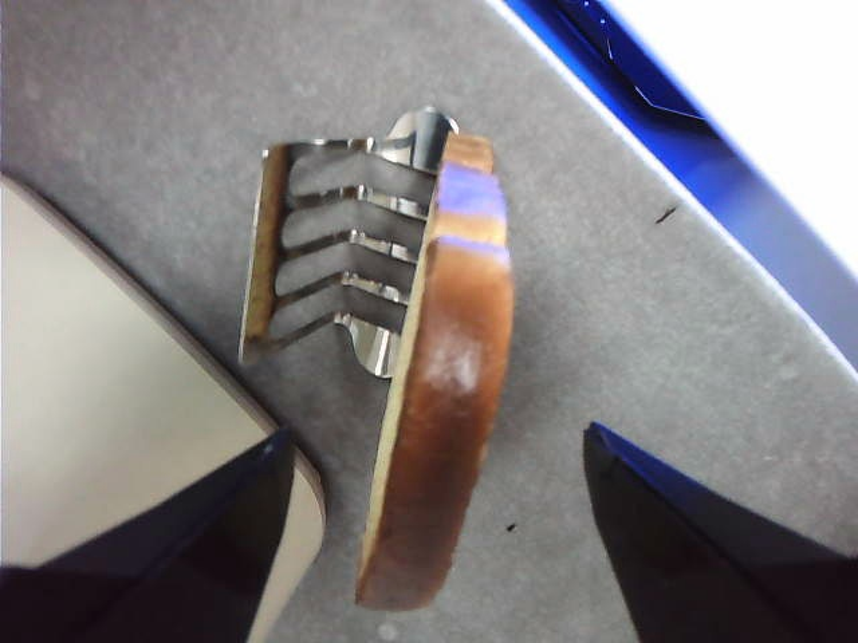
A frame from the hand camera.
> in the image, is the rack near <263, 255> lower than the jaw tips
no
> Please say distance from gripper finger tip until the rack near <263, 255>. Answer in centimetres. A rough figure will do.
12 centimetres
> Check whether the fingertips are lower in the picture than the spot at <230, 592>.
no
